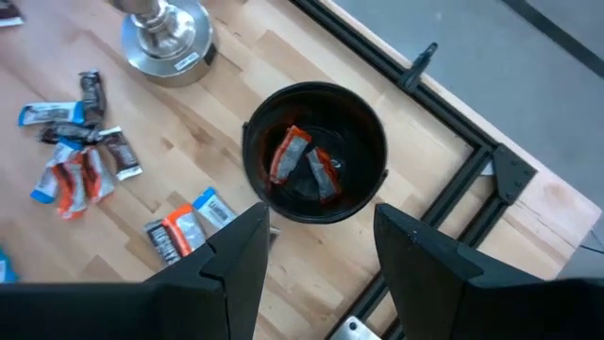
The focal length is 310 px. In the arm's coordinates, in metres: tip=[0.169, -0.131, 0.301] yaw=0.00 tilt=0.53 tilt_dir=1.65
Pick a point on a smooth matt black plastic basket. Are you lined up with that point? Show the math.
Smooth matt black plastic basket: pixel (363, 132)
Where the gripper would land: (321, 221)
Offset right in the image ≈ 0.052 m
Offset up in the image ≈ 0.104 m
Image right, in the arm's axes = (cos(yaw), sin(yaw)) = (cos(0.00), sin(0.00)) = (1.000, 0.000)
Image up, in the arm's axes = (-sin(yaw), cos(yaw)) = (0.000, 1.000)
Move = offset right × image right + offset up × image up = 0.052 × (1.000, 0.000) + 0.104 × (0.000, 1.000) = (0.052, 0.104) m
Target = tip + move = (0.169, -0.131) + (0.052, 0.104) = (0.221, -0.027) m
Distance to move = √(0.052² + 0.104²) = 0.116 m
Lined up (within 0.02 m)? 0.116 ≥ 0.02, so no
